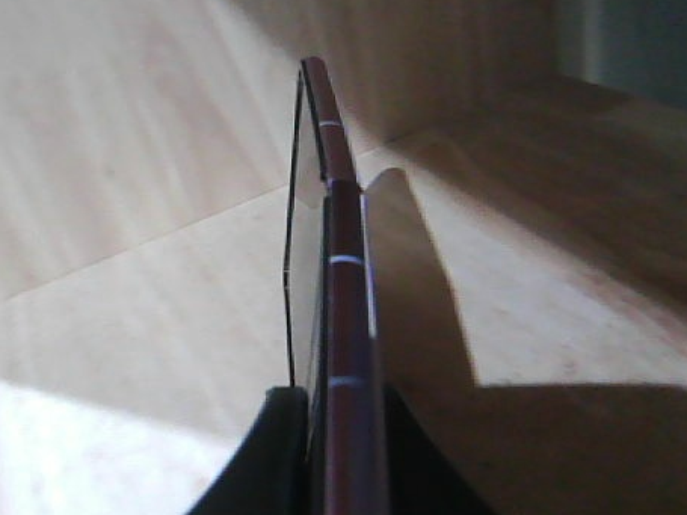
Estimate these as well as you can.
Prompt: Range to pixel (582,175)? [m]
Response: 0.293 m

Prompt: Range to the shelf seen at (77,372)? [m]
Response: 0.247 m

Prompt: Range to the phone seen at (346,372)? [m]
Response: 0.091 m

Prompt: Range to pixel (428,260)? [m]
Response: 0.261 m

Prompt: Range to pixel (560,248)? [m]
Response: 0.255 m

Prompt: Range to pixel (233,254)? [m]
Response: 0.289 m

